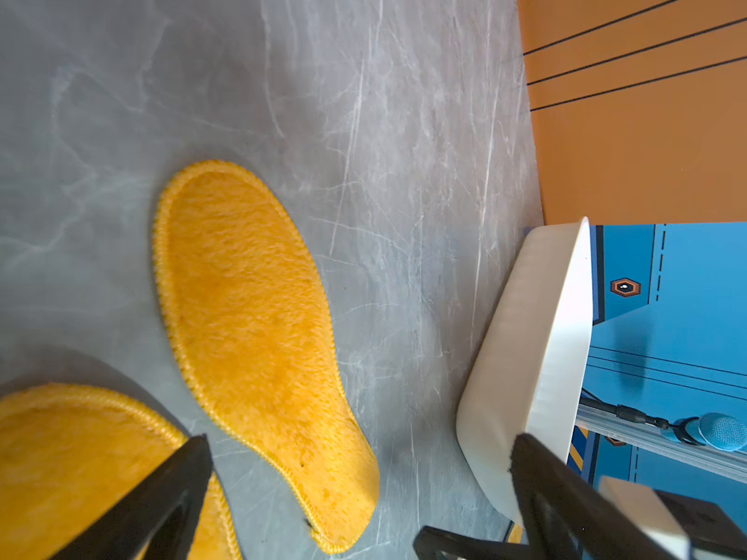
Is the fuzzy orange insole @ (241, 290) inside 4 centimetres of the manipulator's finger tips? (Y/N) N.
